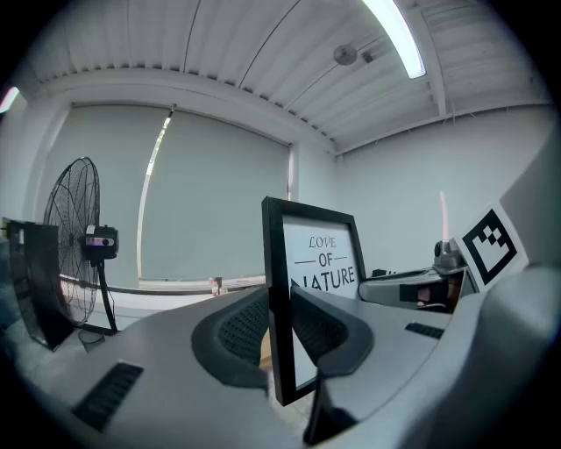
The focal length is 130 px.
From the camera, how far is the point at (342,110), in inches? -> About 68.5in
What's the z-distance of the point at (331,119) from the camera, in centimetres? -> About 198.3cm
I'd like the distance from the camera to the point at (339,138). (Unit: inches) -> About 96.2in
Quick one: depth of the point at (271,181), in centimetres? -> About 205.1cm
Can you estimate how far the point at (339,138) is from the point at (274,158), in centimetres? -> About 158.0cm
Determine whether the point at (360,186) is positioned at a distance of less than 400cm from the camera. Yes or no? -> Yes
